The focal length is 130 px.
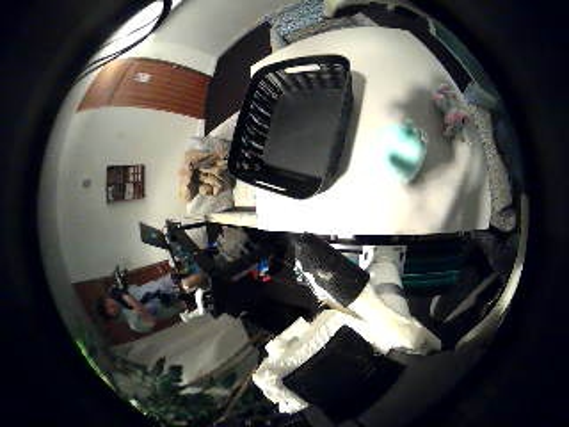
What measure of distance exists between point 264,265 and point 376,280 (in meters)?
0.974

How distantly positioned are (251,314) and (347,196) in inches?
61.61

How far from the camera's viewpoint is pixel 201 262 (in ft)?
2.398

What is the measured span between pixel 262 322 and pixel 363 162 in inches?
61.66

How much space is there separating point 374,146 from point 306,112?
0.226 m

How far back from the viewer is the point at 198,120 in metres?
2.081

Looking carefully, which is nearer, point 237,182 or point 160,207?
point 237,182

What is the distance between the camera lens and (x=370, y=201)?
301 millimetres

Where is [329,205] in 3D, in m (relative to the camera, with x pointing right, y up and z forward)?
(0.134, 0.013, 0.361)

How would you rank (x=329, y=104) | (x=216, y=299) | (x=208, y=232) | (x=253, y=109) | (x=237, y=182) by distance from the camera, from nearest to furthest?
(x=329, y=104), (x=253, y=109), (x=216, y=299), (x=237, y=182), (x=208, y=232)

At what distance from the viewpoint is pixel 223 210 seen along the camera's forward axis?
41.99 inches

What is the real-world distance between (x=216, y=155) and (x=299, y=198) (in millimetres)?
962

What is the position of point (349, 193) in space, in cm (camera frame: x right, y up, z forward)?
(17.9, 4.5, 32.9)

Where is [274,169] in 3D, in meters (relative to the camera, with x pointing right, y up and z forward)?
(-0.024, 0.137, 0.443)

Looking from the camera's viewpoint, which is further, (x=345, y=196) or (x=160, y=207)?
(x=160, y=207)

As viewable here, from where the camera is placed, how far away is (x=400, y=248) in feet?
0.942

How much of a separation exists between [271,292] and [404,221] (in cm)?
160.2

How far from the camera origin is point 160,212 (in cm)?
171.7

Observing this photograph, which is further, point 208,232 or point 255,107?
point 208,232

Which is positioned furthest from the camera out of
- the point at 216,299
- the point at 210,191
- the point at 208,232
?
the point at 208,232

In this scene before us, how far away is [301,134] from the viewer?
37.6 cm

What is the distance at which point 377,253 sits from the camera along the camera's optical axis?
323 millimetres

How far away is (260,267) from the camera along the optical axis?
111.4 centimetres
